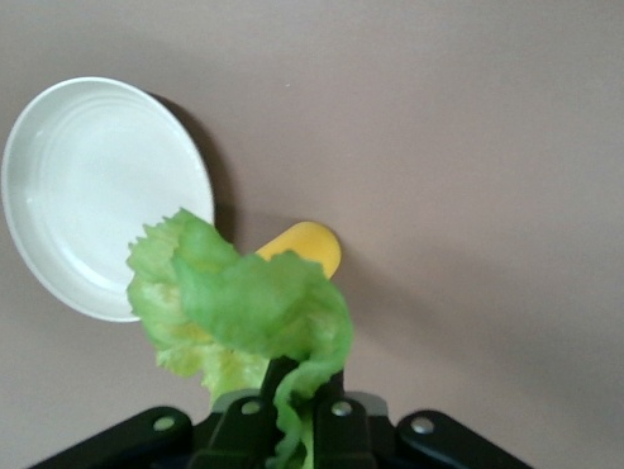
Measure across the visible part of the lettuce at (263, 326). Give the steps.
Real span: about 6.3 cm
Opposite edges: (203, 383), (323, 272)
Span in the image = sqrt((323 - 203)^2 + (383 - 272)^2) = 163 px
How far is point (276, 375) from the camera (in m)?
0.135
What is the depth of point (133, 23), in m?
0.378
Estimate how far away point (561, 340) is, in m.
0.335
